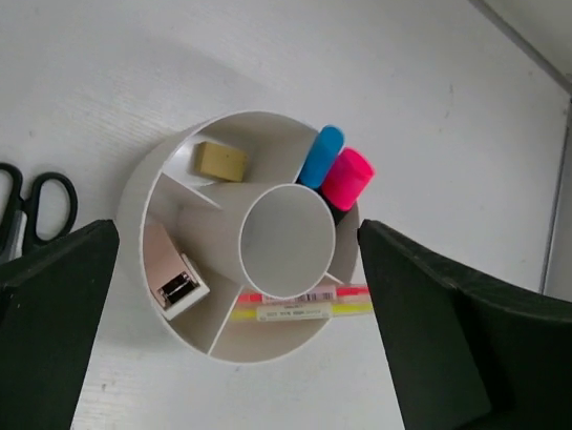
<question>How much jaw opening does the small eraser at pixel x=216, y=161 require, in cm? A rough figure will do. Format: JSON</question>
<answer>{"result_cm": 2}</answer>
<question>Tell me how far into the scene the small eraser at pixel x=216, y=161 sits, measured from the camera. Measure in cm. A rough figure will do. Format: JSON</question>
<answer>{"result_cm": 28}</answer>
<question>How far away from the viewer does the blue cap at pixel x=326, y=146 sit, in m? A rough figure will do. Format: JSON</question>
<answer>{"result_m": 0.24}</answer>
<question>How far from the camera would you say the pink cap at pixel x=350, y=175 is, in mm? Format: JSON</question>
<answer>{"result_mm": 254}</answer>
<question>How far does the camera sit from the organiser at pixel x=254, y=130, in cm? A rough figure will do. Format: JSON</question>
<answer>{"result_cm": 27}</answer>
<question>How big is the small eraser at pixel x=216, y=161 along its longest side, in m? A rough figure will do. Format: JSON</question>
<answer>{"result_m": 0.04}</answer>
